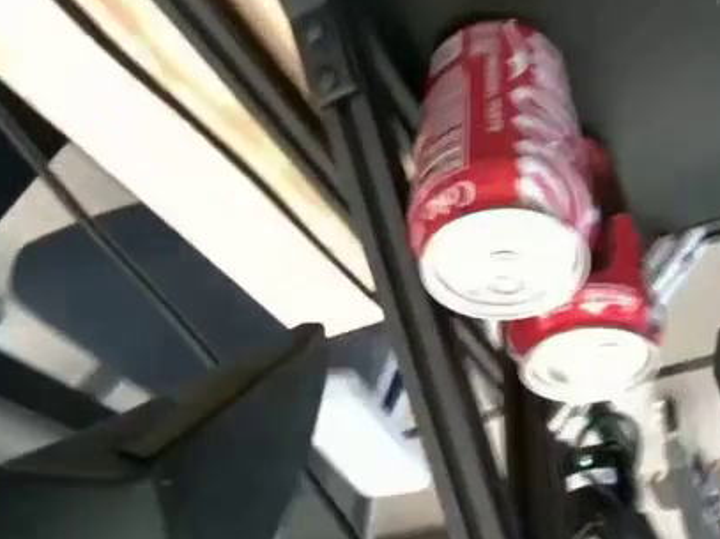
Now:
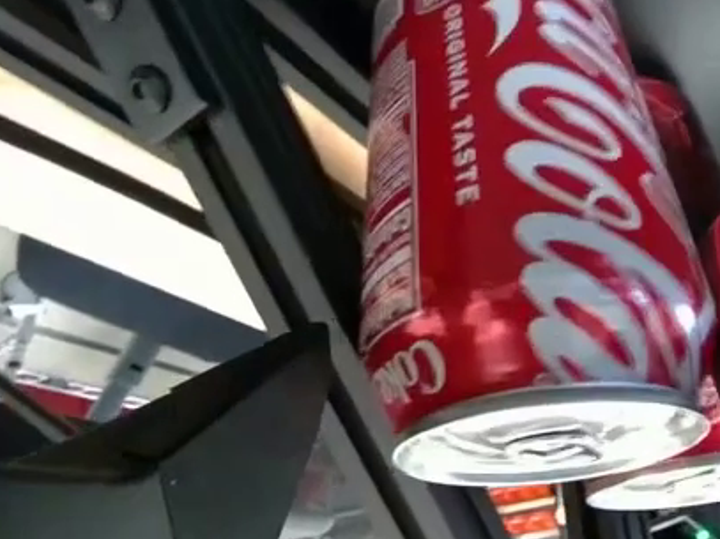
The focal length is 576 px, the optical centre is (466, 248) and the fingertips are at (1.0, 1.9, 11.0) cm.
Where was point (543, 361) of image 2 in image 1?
[520, 195]
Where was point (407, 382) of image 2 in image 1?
[451, 202]
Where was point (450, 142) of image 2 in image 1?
[487, 109]
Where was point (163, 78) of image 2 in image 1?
[335, 73]
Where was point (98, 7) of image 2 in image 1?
[310, 35]
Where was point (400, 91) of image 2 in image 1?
[456, 87]
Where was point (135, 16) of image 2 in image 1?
[329, 42]
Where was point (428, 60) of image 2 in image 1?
[476, 75]
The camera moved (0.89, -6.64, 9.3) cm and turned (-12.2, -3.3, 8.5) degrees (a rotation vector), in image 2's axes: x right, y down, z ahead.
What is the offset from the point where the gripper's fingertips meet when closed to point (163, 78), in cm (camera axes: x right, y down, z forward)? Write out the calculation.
Match in image 1: (335, 73)
Lens distortion: small
Without the rotation = (335, 73) rotated by (12.2, 3.3, -8.5) degrees = (324, -47)
Shift in x = 324 − 163 = 161 px
Pixels from centre = 324 − 466 = -142 px
Depth = (focal length × move right − pixels from centre × move ahead) / shift = (576 × 0.89 − (-142) × 9.3) / 161 = (512.64 − (-1320.6)) / 161 = 1833.24 / 161 = 11.4 cm
Right of the camera = (x − centre x) × depth / focal length = (163 − 466) × 11.4 / 576 = -6.0 cm
Down from the camera = (y − centre y) × depth / focal length = (78 − 248) × 11.4 / 576 = -3.4 cm
Offset = (right, down, depth) − fingertips = (-6.0, -3.4, 11.4) − (1.0, 1.9, 11.0) = (-7.0, -5.3, 0.4) cm
Between the fingers? no
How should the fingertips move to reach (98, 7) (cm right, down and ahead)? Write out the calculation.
Match in image 1: (310, 35)
Lens distortion: small
Without the rotation = (310, 35) rotated by (12.2, 3.3, -8.5) degrees = (289, -87)
Shift in x = 289 − 98 = 191 px
Pixels from centre = 289 − 466 = -177 px
Depth = (focal length × move right − pixels from centre × move ahead) / shift = (576 × 0.89 − (-177) × 9.3) / 191 = (512.64 − (-1646.1)) / 191 = 2158.74 / 191 = 11.3 cm
Right of the camera = (x − centre x) × depth / focal length = (98 − 466) × 11.3 / 576 = -7.2 cm
Down from the camera = (y − centre y) × depth / focal length = (7 − 248) × 11.3 / 576 = -4.7 cm
Offset = (right, down, depth) − fingertips = (-7.2, -4.7, 11.3) − (1.0, 1.9, 11.0) = (-8.2, -6.6, 0.3) cm
Between the fingers? no
